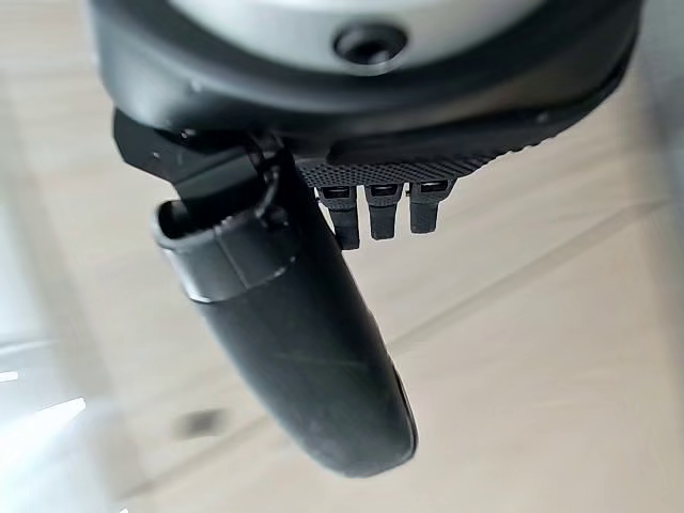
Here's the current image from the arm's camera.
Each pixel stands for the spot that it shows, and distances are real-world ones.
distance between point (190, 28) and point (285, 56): 0.012 metres.
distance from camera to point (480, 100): 0.049 metres.
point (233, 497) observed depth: 0.285 metres.
